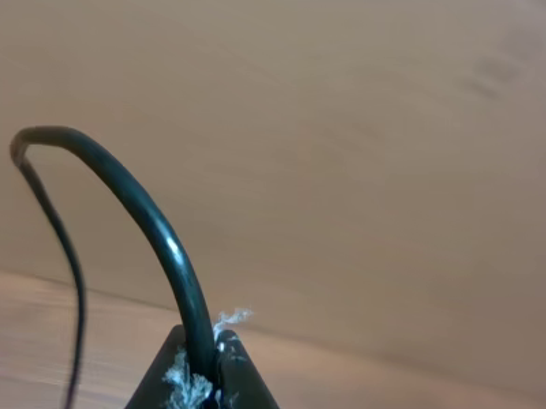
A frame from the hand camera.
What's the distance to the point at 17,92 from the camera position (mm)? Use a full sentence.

From the viewpoint of this photo, the point at 17,92 is 476 millimetres away.

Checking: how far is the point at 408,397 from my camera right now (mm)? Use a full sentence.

The depth of the point at 408,397 is 846 millimetres.

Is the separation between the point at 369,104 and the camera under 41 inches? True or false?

true

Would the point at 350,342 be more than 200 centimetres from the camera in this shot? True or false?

false

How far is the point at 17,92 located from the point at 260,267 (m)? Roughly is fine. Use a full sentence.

The straight-line distance between the point at 17,92 and the point at 260,267 is 0.43 metres.

